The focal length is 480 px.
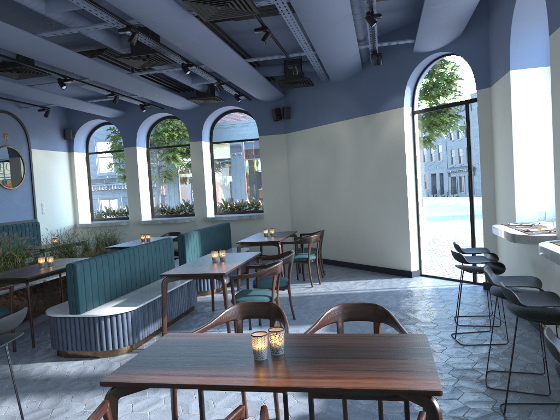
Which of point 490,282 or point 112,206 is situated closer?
point 490,282

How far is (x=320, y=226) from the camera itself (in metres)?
9.56

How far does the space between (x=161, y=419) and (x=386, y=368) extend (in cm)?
198

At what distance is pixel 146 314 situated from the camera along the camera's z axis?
511 cm

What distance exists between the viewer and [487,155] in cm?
641

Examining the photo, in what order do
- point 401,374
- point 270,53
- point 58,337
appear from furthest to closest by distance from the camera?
point 270,53
point 58,337
point 401,374

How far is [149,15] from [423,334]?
163 inches

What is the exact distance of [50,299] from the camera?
6.89m

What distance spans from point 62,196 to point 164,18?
730cm

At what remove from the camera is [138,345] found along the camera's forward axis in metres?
5.00

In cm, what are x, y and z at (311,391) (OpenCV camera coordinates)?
(13, 72, 193)

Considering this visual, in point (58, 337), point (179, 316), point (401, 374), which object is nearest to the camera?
point (401, 374)

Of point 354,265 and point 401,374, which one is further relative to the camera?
point 354,265

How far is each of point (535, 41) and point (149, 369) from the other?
5.17 m

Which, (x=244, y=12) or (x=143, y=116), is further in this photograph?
(x=143, y=116)

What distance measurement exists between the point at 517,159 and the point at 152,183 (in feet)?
27.5

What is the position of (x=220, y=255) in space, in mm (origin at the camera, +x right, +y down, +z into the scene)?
(-691, 527, 5593)

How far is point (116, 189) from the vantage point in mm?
11775

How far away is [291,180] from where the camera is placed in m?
10.3

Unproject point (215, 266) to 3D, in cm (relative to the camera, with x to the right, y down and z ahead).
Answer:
(-69, 60, 521)

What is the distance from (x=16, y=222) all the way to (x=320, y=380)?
9.35 m

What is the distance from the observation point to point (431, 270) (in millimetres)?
7605

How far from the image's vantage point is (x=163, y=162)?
11.5m
